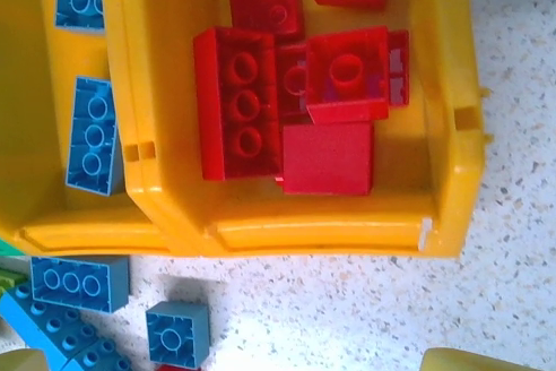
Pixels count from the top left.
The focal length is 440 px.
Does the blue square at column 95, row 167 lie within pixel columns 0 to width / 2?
Yes.
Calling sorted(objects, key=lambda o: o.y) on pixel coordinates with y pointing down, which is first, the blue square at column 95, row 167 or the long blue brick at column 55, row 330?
The blue square.
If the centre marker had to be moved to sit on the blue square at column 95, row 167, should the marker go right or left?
Left.
